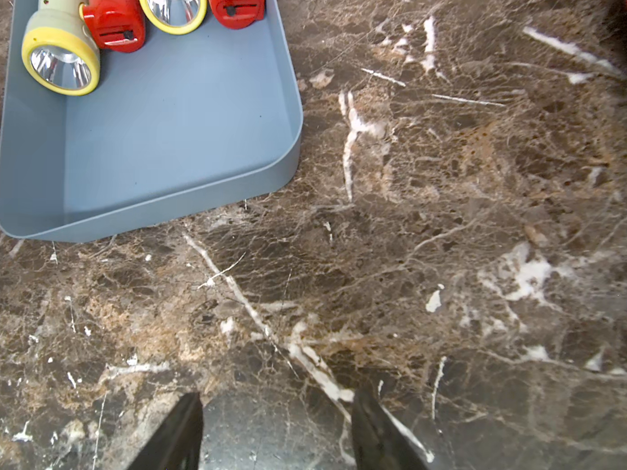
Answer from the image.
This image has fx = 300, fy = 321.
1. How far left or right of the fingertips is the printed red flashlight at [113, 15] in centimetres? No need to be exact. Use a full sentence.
The left/right displacement of the printed red flashlight at [113, 15] relative to the tool tip is 11cm to the left.
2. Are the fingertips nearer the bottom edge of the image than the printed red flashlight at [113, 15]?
Yes.
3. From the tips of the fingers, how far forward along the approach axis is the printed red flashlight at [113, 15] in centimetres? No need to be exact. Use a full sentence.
Along where the gripper points, the separation between its tips and the printed red flashlight at [113, 15] is 19cm.
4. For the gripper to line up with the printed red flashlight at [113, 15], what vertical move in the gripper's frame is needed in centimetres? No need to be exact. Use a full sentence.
Aligning the fingers with the printed red flashlight at [113, 15], as seen in the wrist camera, takes a vertical move of 12cm up.
